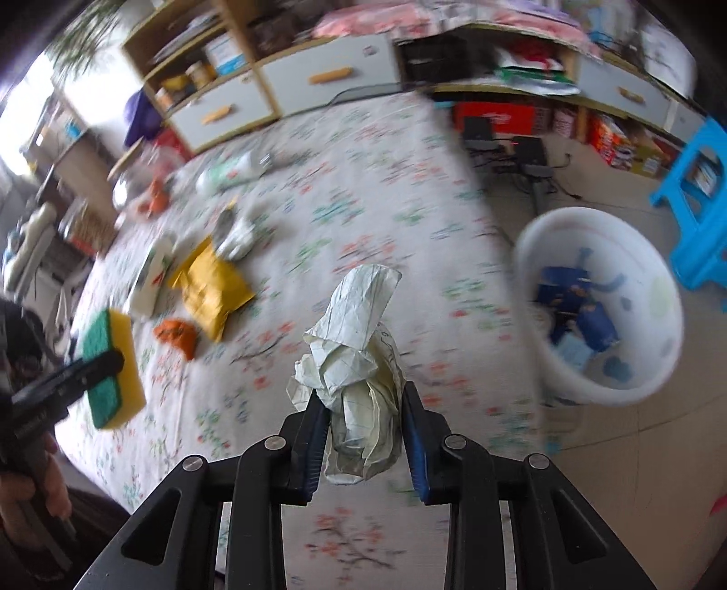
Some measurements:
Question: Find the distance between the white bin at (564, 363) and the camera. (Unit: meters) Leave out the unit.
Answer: 0.160

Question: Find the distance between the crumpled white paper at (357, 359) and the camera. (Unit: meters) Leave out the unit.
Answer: 0.097

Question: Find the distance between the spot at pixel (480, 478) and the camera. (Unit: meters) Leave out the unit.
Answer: 0.059

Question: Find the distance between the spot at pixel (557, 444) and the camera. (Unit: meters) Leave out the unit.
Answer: 0.275

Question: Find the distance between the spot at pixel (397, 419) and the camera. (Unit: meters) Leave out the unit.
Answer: 0.100

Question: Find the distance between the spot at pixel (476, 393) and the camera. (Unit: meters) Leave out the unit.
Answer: 0.154

